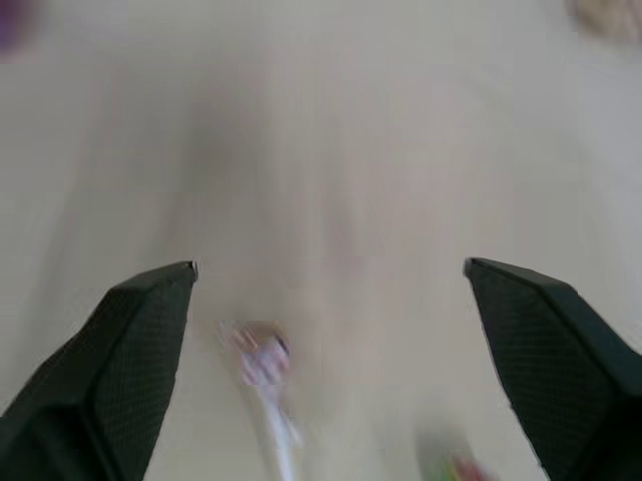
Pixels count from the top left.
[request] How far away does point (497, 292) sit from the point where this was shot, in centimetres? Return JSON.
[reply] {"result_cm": 9}
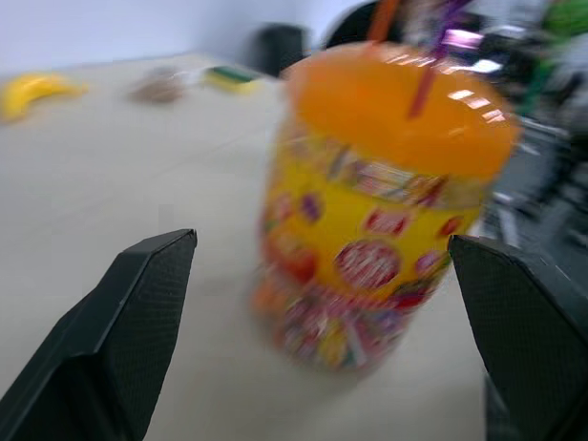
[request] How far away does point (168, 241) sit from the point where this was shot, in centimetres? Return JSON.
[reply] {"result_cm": 9}
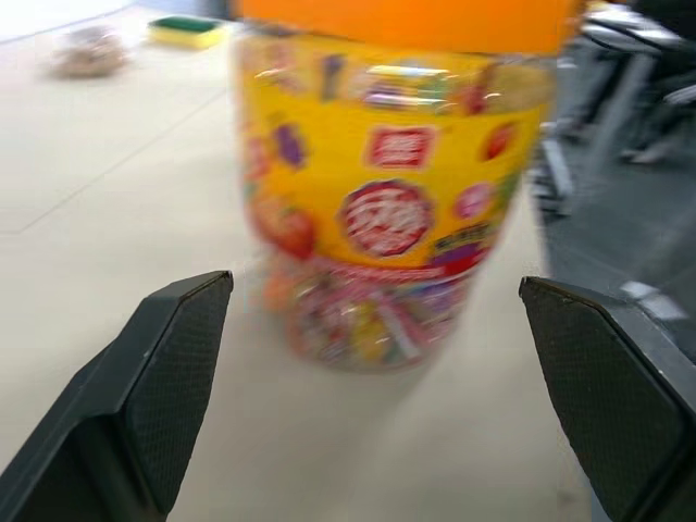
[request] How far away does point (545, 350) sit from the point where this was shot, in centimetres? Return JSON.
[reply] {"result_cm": 9}
